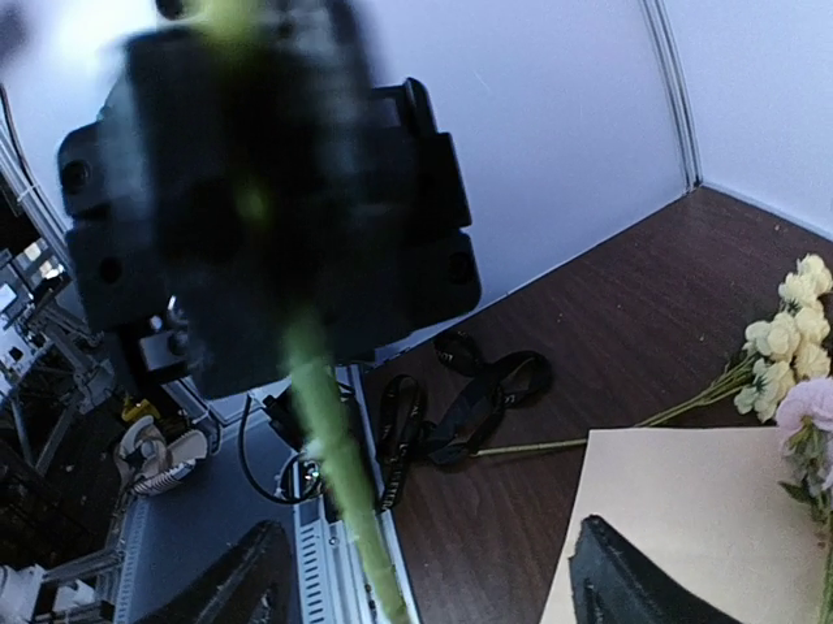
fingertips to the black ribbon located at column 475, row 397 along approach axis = 0.371 metres
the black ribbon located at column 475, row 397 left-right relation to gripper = right
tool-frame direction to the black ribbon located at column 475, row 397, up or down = down
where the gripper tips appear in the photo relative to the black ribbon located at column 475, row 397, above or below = below
